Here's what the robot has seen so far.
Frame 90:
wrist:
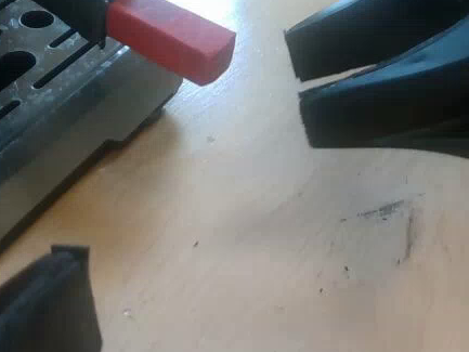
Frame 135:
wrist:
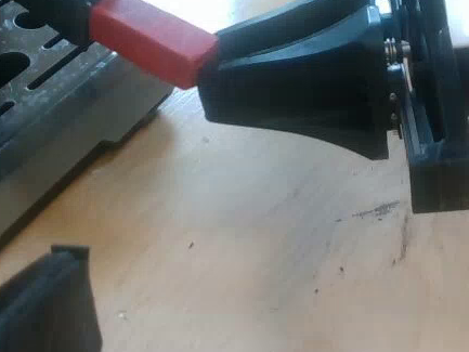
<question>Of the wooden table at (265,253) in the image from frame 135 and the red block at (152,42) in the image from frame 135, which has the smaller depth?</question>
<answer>For the wooden table at (265,253) in the image from frame 135 versus the red block at (152,42) in the image from frame 135, closer to the camera is the red block.</answer>
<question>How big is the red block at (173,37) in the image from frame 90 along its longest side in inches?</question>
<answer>The longest side of the red block at (173,37) in the image from frame 90 is approximately 2.0 inches.</answer>
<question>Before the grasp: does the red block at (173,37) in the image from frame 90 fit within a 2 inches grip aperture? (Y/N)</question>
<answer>Y</answer>
